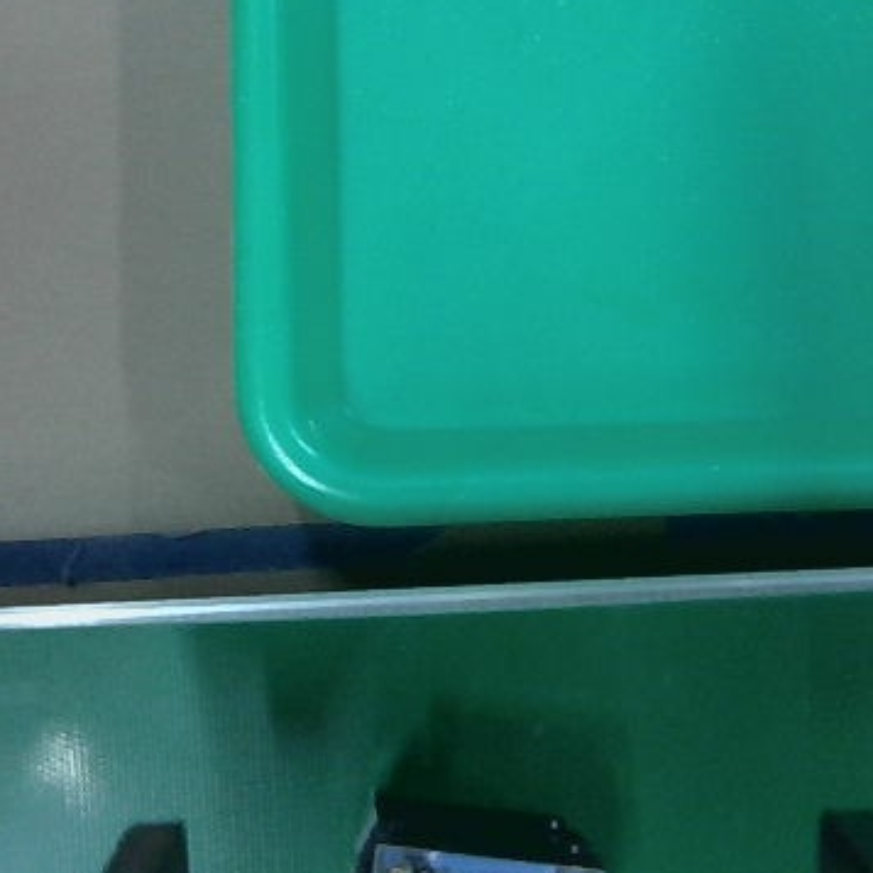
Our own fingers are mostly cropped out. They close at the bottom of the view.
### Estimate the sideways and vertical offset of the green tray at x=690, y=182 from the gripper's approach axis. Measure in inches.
right: 2.0 in; up: 4.1 in

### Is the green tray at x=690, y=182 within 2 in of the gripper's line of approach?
no

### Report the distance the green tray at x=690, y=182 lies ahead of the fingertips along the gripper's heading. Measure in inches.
~4.4 in

